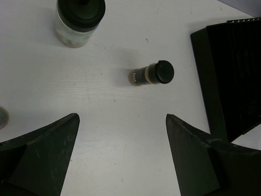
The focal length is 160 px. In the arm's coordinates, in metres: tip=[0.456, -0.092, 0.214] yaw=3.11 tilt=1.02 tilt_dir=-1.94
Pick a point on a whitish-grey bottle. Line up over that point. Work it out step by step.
Whitish-grey bottle: pixel (80, 21)
Where the gripper would land: (81, 112)
Offset right in the image ≈ -0.025 m
Offset up in the image ≈ 0.125 m
Image right, in the arm's axes = (cos(yaw), sin(yaw)) = (cos(3.11), sin(3.11)) = (-1.000, 0.032)
Image up, in the arm's axes = (-sin(yaw), cos(yaw)) = (-0.032, -1.000)
Move = offset right · image right + offset up · image up = -0.025 · (-1.000, 0.032) + 0.125 · (-0.032, -1.000) = (0.021, -0.126) m
New position = tip + move = (0.456, -0.092) + (0.021, -0.126) = (0.477, -0.218) m
Distance to move = √(0.021² + (-0.126)²) = 0.128 m
Lined up already (within 0.02 m)? 0.128 ≥ 0.02, so no
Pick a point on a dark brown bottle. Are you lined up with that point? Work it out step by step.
Dark brown bottle: pixel (153, 73)
Where the gripper would land: (81, 112)
Offset right in the image ≈ 0.098 m
Offset up in the image ≈ 0.066 m
Image right, in the arm's axes = (cos(yaw), sin(yaw)) = (cos(3.11), sin(3.11)) = (-1.000, 0.032)
Image up, in the arm's axes = (-sin(yaw), cos(yaw)) = (-0.032, -1.000)
Move = offset right · image right + offset up · image up = 0.098 · (-1.000, 0.032) + 0.066 · (-0.032, -1.000) = (-0.100, -0.063) m
New position = tip + move = (0.456, -0.092) + (-0.100, -0.063) = (0.356, -0.155) m
Distance to move = √((-0.100)² + (-0.063)²) = 0.118 m
Lined up (within 0.02 m)? 0.118 ≥ 0.02, so no
